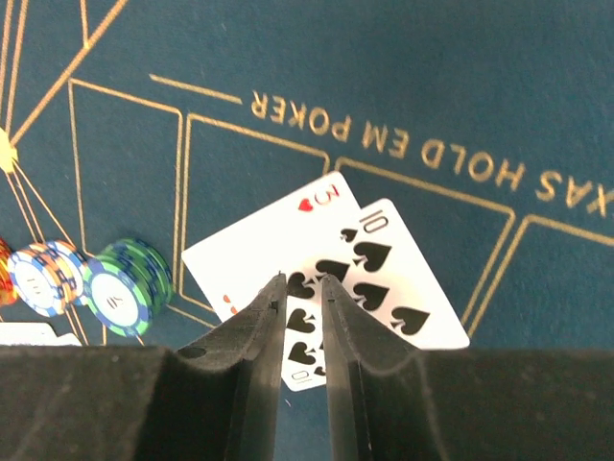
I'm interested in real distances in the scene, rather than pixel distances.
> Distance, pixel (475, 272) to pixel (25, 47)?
20.9 centimeters or so.
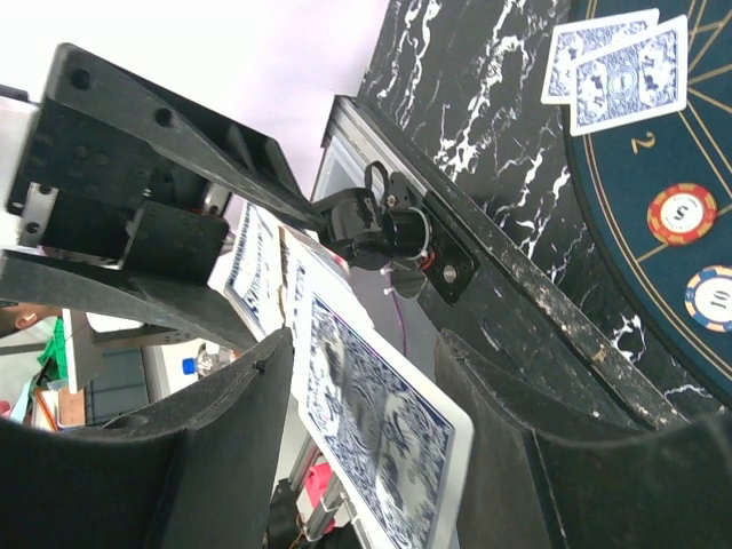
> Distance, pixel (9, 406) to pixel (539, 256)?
287.8 centimeters or so.
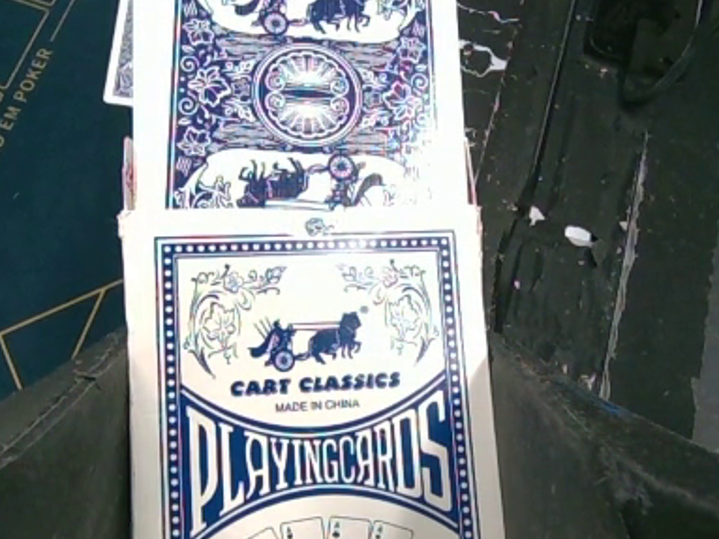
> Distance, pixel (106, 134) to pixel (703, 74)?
39.3 centimeters or so.
